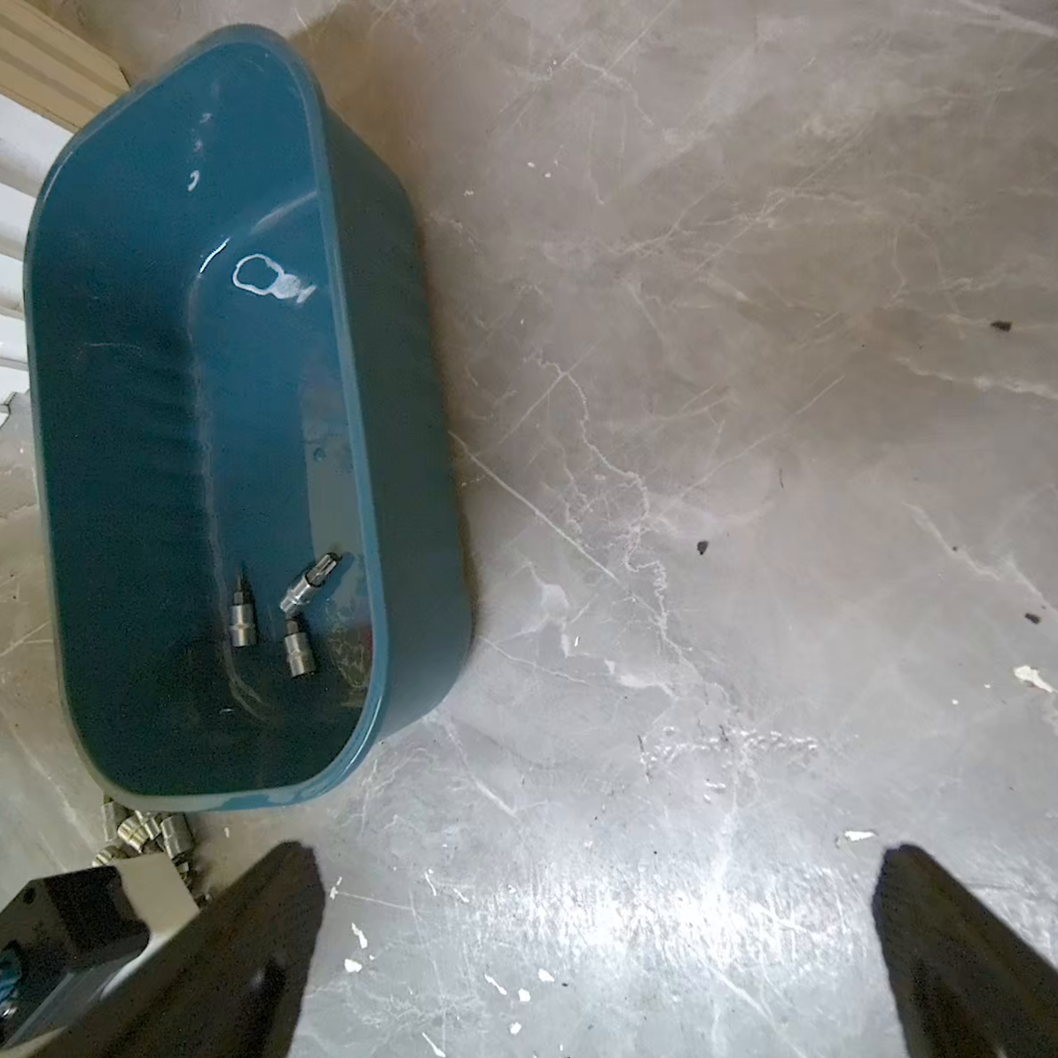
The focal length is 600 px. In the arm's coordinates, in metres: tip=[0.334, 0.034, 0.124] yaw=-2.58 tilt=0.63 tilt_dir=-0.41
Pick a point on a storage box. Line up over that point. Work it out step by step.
Storage box: at (114, 461)
Where the gripper would land: (719, 708)
Offset right in the image ≈ -0.255 m
Offset up in the image ≈ 0.086 m
Image right, in the arm's axes = (cos(yaw), sin(yaw)) = (cos(-2.58), sin(-2.58)) = (-0.846, -0.533)
Image up, in the arm's axes = (-sin(yaw), cos(yaw)) = (0.533, -0.846)
Move = offset right × image right + offset up × image up = -0.255 × (-0.846, -0.533) + 0.086 × (0.533, -0.846) = (0.262, 0.063) m
Target = tip + move = (0.334, 0.034) + (0.262, 0.063) = (0.596, 0.097) m
Distance to move = √(0.262² + 0.063²) = 0.269 m
Lined up already (within 0.02 m)? 0.269 ≥ 0.02, so no
